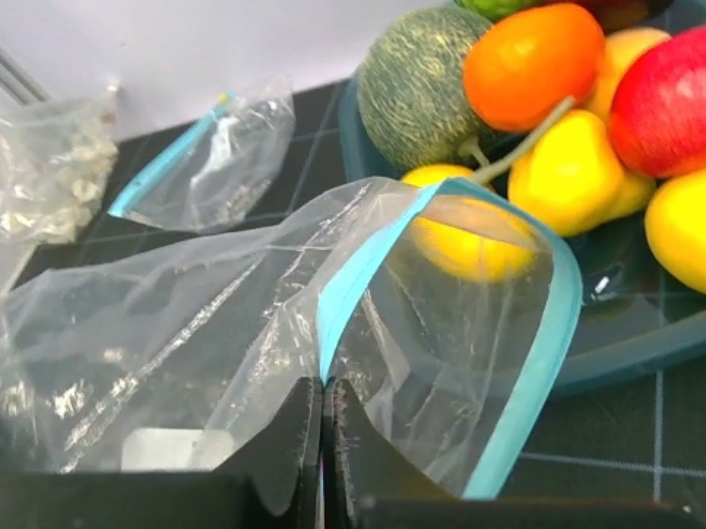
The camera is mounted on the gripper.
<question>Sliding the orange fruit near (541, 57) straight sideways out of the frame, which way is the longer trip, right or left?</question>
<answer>left</answer>
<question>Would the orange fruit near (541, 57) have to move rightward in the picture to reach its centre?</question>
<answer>no</answer>
